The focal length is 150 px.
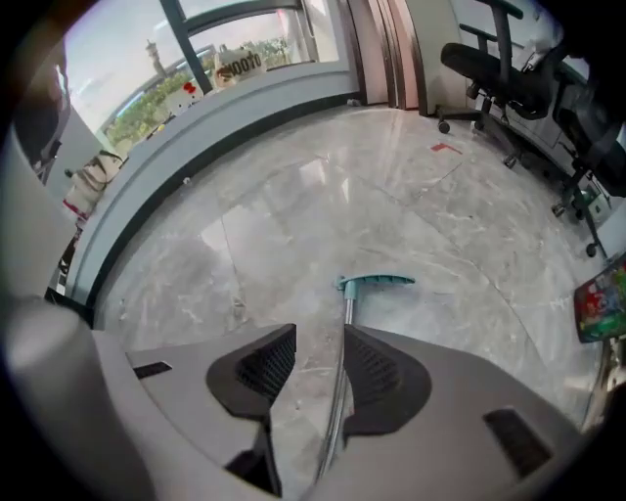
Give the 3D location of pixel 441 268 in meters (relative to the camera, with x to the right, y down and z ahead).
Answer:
(0.235, 0.032, 0.223)

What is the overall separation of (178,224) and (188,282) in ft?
1.203

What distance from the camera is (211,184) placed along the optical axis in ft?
2.041

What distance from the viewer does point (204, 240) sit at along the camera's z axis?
0.408m

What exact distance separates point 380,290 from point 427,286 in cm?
8.7

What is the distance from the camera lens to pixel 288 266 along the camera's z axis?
0.982ft

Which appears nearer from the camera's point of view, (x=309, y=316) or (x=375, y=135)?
(x=309, y=316)

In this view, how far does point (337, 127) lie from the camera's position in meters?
0.660

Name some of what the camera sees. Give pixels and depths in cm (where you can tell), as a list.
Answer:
- teal grip (368,279): 23.0 cm
- curved window wall (245,109)
- shaft (349,311): 21.5 cm

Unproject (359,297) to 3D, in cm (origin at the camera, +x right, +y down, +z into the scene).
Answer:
(7.8, 8.1, 24.2)

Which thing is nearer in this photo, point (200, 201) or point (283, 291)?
point (283, 291)

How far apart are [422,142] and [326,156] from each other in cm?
42.0

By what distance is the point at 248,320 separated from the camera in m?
0.260

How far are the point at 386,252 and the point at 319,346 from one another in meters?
0.206

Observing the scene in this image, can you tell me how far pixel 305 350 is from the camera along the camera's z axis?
217 mm

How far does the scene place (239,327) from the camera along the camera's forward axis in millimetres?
257

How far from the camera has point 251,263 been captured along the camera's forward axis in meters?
0.323

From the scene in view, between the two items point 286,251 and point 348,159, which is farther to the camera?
point 348,159
